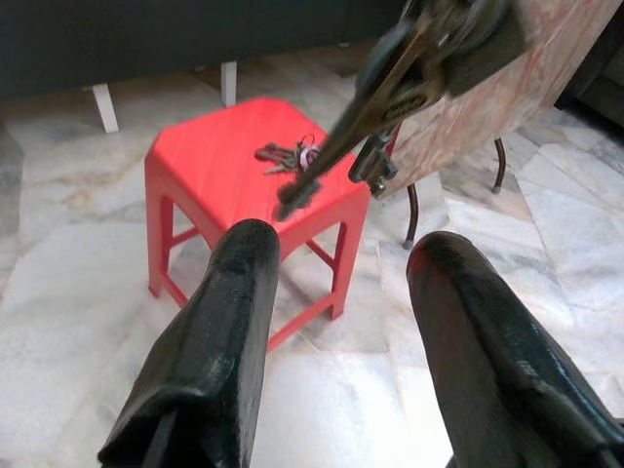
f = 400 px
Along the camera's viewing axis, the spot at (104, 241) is 99 cm out.
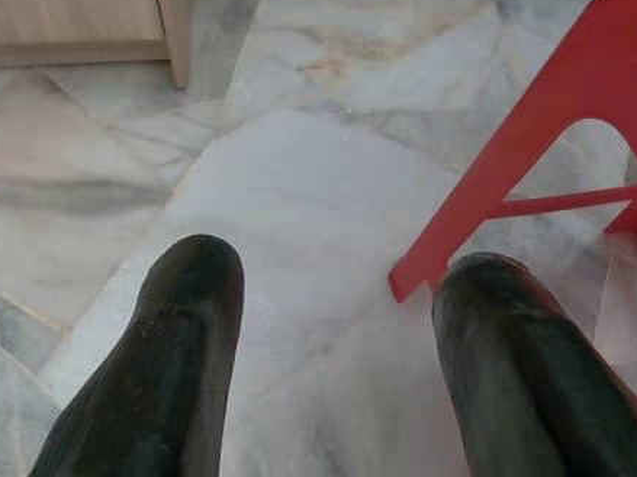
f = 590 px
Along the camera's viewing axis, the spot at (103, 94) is 85 cm out.
